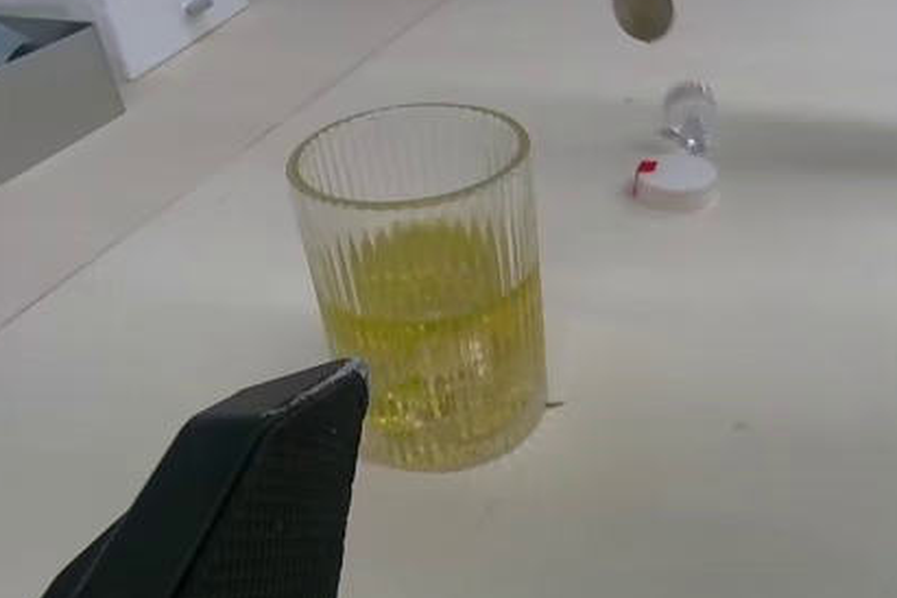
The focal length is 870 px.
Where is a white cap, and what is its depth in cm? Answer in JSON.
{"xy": [671, 182], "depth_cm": 40.0}
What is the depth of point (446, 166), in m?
0.281
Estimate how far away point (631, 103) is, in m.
0.499
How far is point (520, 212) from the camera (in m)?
0.245
